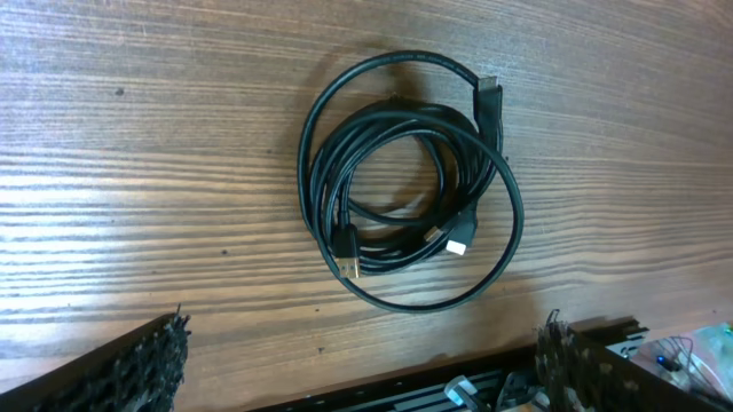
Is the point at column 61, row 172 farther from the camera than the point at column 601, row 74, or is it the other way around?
point at column 601, row 74

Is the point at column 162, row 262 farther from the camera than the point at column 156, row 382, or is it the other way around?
point at column 162, row 262

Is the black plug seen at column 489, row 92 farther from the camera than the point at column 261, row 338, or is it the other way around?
point at column 261, row 338

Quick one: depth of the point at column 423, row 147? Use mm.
260

